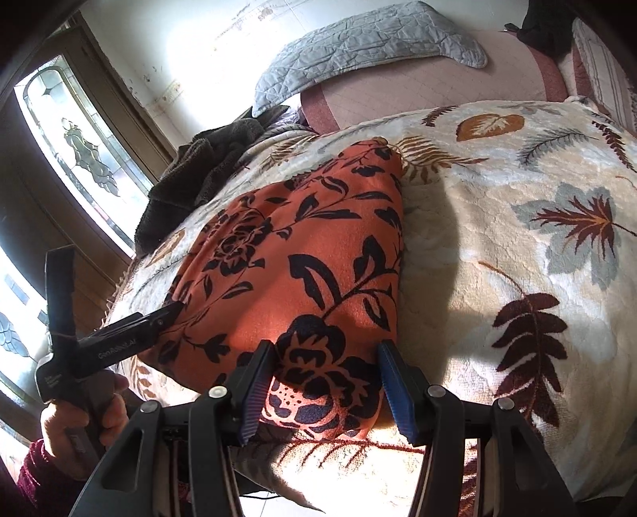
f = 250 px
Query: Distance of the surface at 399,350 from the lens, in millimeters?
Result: 147
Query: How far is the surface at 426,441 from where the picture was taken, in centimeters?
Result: 6.3
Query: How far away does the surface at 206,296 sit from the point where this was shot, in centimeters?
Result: 19.1
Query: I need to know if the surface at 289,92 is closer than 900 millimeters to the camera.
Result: yes
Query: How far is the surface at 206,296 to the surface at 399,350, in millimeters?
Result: 158
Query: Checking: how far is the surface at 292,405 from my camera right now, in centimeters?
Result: 10.3
